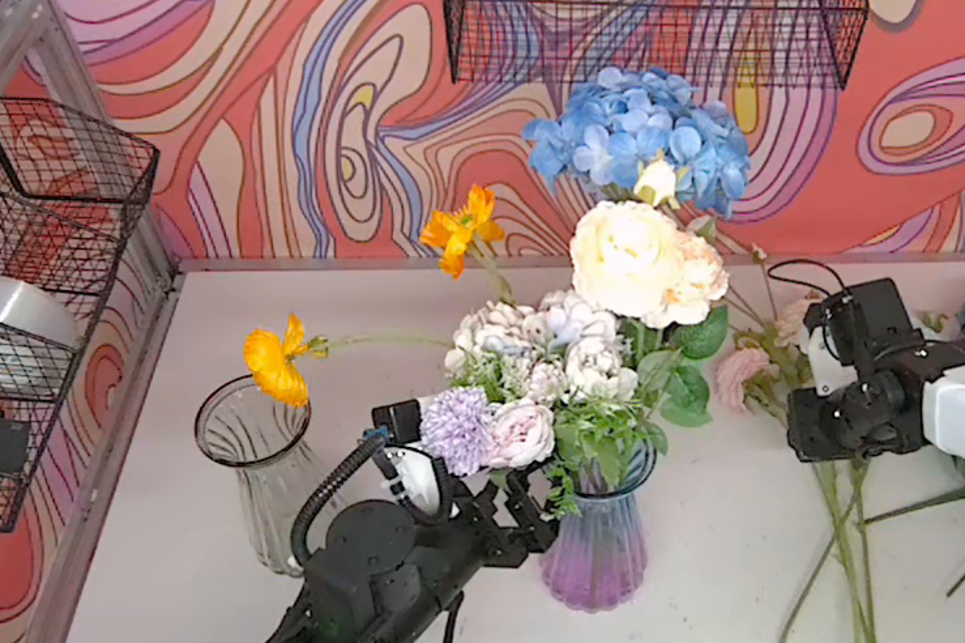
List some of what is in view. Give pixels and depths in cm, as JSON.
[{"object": "white purple mixed bouquet", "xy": [543, 384], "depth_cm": 70.3}, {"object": "blue hydrangea flower stem", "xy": [616, 123], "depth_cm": 68.8}, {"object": "clear ribbed glass vase", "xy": [264, 434], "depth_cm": 84.6}, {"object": "cream rose flower stem", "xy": [643, 269], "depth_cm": 63.8}, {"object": "blue purple glass vase", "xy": [594, 558], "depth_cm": 88.2}, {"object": "orange poppy flower stem", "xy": [461, 233], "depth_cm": 69.6}]
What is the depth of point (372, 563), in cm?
59.5
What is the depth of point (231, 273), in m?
1.265
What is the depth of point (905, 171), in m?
1.197
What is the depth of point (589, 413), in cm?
69.4
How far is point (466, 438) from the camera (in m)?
0.668
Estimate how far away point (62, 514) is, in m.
1.037
